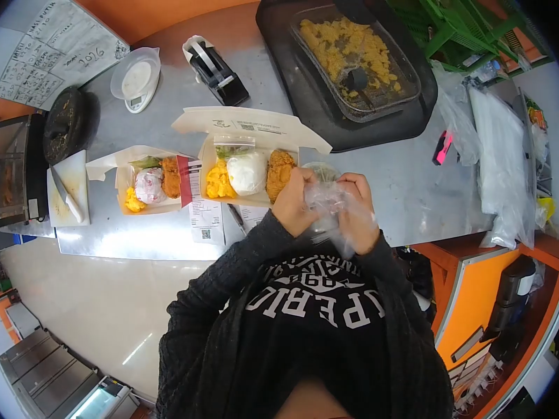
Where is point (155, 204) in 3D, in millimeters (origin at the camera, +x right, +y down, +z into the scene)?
(-293, -15, 449)

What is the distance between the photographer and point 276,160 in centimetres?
40.8

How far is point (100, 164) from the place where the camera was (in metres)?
0.370

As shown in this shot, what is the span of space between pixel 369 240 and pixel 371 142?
0.240m

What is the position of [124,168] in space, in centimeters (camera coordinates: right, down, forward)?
(-36.0, -10.0, 40.2)

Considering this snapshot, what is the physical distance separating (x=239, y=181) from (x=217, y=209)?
0.309 ft

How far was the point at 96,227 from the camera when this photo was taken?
49.4cm

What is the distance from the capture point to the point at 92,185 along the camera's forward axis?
46.2cm

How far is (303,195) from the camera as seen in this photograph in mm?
284

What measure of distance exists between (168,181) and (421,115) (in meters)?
0.607

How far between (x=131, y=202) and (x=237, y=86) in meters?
0.354

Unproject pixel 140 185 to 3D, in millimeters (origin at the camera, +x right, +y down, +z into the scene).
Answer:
(-311, -56, 407)

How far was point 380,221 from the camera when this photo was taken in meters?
0.443

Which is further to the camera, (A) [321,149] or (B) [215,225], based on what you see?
(B) [215,225]

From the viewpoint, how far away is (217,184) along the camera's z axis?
421 mm

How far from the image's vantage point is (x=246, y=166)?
15.75 inches

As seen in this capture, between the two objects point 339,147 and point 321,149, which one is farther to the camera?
point 339,147

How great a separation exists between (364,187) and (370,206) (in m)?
0.030

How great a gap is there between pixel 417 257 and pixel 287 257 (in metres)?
0.991

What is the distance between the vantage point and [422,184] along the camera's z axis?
1.376ft
